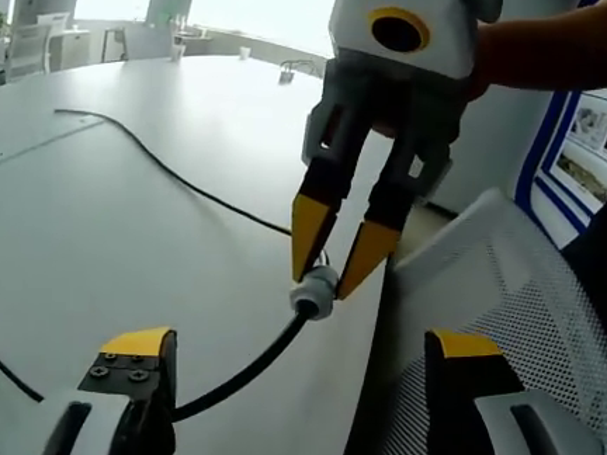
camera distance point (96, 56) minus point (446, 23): 241.5 cm
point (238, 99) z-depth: 83.0 cm
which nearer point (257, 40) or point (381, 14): point (381, 14)
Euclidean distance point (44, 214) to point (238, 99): 70.0 cm
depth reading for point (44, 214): 25.1 cm
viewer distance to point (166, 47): 127.6 cm
